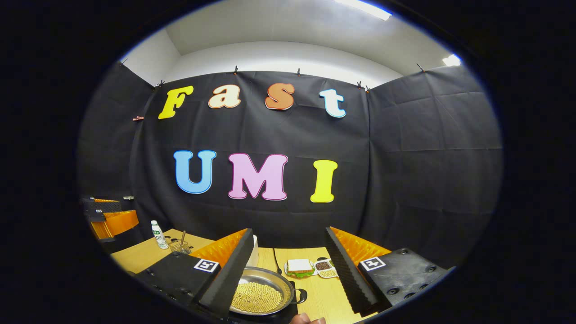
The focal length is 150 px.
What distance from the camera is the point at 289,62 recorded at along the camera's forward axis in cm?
110.0

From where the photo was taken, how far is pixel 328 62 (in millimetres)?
1099

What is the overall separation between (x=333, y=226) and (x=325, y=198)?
250mm

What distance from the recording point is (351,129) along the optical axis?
981 mm

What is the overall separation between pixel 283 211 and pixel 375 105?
1157 mm

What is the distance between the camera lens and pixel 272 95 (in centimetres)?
94.7

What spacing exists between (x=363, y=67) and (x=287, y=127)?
4.277 feet

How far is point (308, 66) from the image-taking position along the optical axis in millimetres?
1074

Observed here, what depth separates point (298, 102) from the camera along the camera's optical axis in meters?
0.960

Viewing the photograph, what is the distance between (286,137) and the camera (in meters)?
0.931

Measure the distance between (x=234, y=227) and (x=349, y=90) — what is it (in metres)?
1.505

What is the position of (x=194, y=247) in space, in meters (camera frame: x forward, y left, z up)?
(0.591, 0.550, -0.547)

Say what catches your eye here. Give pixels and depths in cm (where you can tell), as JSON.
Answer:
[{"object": "sandwich", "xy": [300, 267], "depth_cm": 47.9}, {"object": "pot", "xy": [261, 293]}, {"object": "wooden table", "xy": [135, 256]}, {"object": "black handle", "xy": [302, 295]}]

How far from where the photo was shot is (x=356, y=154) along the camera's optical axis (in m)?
0.970

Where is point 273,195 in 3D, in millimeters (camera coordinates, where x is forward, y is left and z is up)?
(898, 89, -218)

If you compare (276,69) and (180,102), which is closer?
(180,102)

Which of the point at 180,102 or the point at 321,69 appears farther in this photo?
the point at 321,69
